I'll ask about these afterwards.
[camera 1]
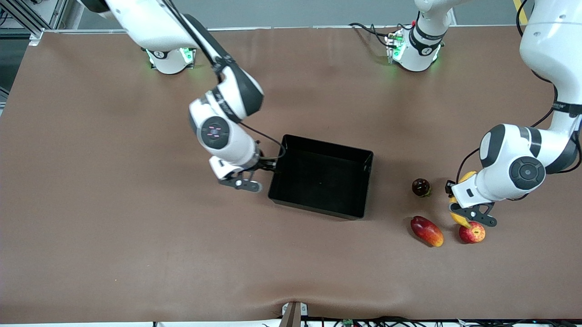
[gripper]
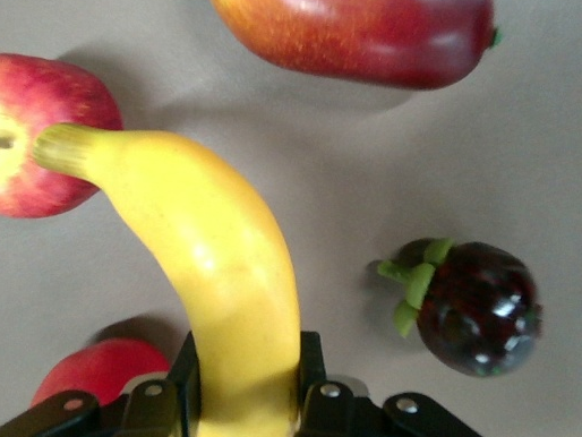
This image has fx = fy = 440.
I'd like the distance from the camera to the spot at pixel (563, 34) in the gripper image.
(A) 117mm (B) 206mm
B
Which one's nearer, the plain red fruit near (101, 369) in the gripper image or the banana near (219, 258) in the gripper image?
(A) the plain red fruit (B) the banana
B
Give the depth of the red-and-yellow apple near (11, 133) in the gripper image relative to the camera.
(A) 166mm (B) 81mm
A
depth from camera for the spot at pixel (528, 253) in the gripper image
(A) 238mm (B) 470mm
A
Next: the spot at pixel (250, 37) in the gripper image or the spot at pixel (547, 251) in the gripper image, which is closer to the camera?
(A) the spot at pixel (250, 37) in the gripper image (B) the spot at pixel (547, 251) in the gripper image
A
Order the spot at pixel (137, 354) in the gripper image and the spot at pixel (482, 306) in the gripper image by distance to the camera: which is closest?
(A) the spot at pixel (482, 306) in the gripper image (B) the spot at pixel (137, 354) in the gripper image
A
